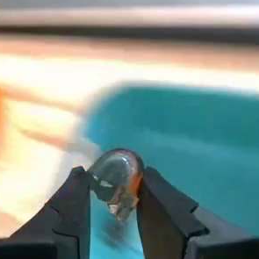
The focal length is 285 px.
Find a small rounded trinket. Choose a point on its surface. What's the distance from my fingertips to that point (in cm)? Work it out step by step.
Where the fingertips would meet: pixel (119, 180), depth ~ 10.9 cm
Small rounded trinket: pixel (115, 178), depth ~ 10.3 cm
Ahead = object depth - fingertip depth = 10.3 - 10.9 = -0.6 cm
Right of the fingertips ~ -0.2 cm
Down from the fingertips ~ -0.2 cm
Distance = sqrt(ahead**2 + right**2 + down**2) = sqrt((-0.6)**2 + (-0.2)**2 + (-0.2)**2) = 0.7 cm
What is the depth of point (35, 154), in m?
0.340
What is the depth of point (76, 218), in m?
0.067
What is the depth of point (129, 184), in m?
0.103
